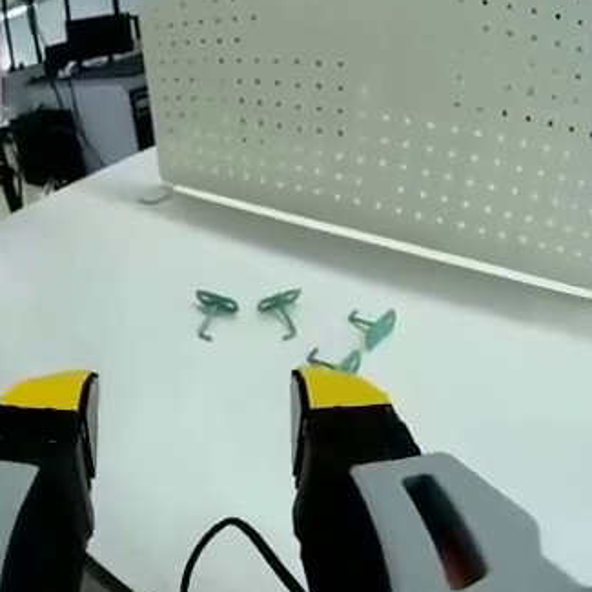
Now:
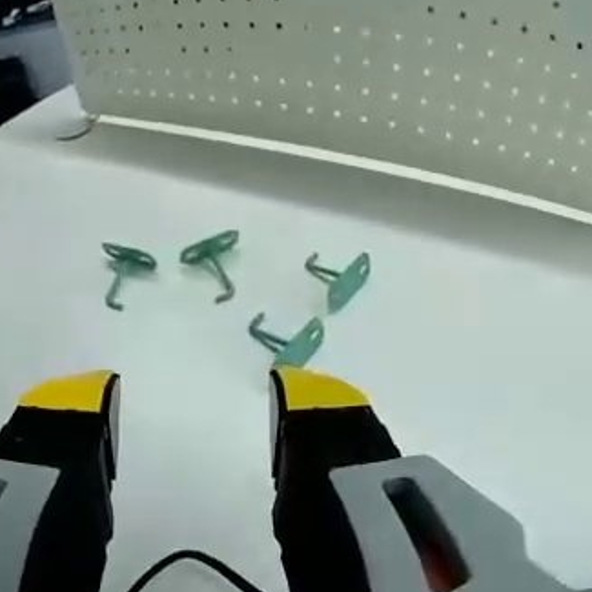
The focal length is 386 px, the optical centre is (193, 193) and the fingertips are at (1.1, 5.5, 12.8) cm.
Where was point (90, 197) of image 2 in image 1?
[174, 254]
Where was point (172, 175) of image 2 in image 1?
[236, 242]
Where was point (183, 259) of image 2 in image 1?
[259, 307]
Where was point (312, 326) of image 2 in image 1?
[352, 358]
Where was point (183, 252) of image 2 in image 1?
[260, 302]
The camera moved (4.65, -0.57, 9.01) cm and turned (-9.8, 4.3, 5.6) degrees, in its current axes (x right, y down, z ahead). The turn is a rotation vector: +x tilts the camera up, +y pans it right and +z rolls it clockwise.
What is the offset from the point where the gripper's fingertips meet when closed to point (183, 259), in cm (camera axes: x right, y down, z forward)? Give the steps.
Same point in image 1: (259, 307)
Lens distortion: too large to triangulate
Depth ≈ 26.4 cm
Right of the camera = (x − centre x) × depth ÷ focal length = (183 − 193) × 26.4 ÷ 386 = -0.7 cm
Down from the camera = (y − centre y) × depth ÷ focal length = (259 − 193) × 26.4 ÷ 386 = 4.5 cm
From the fingertips = (right, down, depth) − fingertips = (-0.7, 4.5, 26.4) − (1.1, 5.5, 12.8) = (-1.8, -1.0, 13.6) cm
If I closed now, would that point be between the fingertips? no
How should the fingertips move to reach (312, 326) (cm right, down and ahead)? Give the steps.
Same point in image 1: (352, 358)
Lens distortion: too large to triangulate
Depth ≈ 19.6 cm
Right of the camera ≈ 6.5 cm
Down from the camera ≈ 7.3 cm
From the fingertips = (right, down, depth) − fingertips = (6.5, 7.3, 19.6) − (1.1, 5.5, 12.8) = (5.4, 1.8, 6.8) cm
If I closed now, would that point be between the fingertips? no
